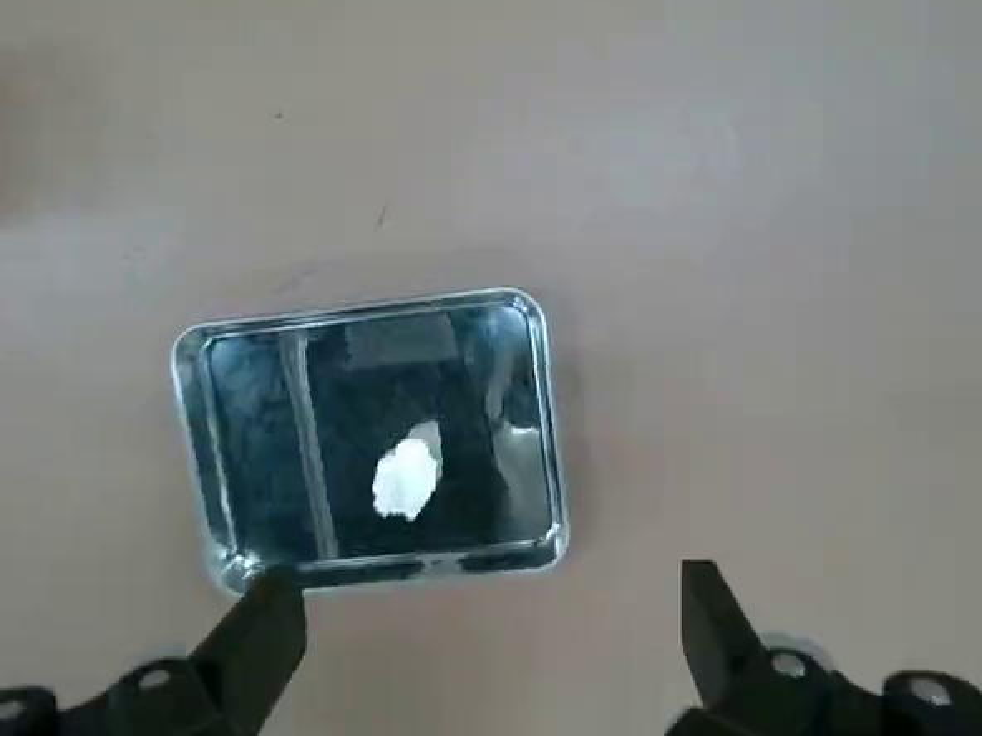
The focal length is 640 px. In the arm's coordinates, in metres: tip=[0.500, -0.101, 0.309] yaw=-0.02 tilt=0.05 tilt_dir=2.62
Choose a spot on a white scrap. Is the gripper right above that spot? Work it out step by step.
White scrap: pixel (410, 469)
Going straight down, the gripper lands at: (541, 379)
Error right in the image ≈ -0.096 m
Error up in the image ≈ -0.068 m
Image right, in the arm's axes = (cos(yaw), sin(yaw)) = (cos(-0.02), sin(-0.02)) = (1.000, -0.020)
Image up, in the arm's axes = (-sin(yaw), cos(yaw)) = (0.020, 1.000)
Move = error right × image right + error up × image up = -0.096 × (1.000, -0.020) + (-0.068) × (0.020, 1.000) = (-0.097, -0.066) m
Target = tip + move = (0.500, -0.101) + (-0.097, -0.066) = (0.403, -0.167) m
Length of the move = √((-0.097)² + (-0.066)²) = 0.117 m
Lined up (within 0.02 m)? 0.117 ≥ 0.02, so no
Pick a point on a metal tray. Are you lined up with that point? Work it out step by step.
Metal tray: pixel (296, 403)
Going straight down, the gripper lands at: (541, 379)
Error right in the image ≈ -0.178 m
Error up in the image ≈ -0.019 m
Image right, in the arm's axes = (cos(yaw), sin(yaw)) = (cos(-0.02), sin(-0.02)) = (1.000, -0.020)
Image up, in the arm's axes = (-sin(yaw), cos(yaw)) = (0.020, 1.000)
Move = error right × image right + error up × image up = -0.178 × (1.000, -0.020) + (-0.019) × (0.020, 1.000) = (-0.178, -0.015) m
Target = tip + move = (0.500, -0.101) + (-0.178, -0.015) = (0.322, -0.116) m
Length of the move = √((-0.178)² + (-0.015)²) = 0.179 m
Lined up (within 0.02 m)? 0.179 ≥ 0.02, so no
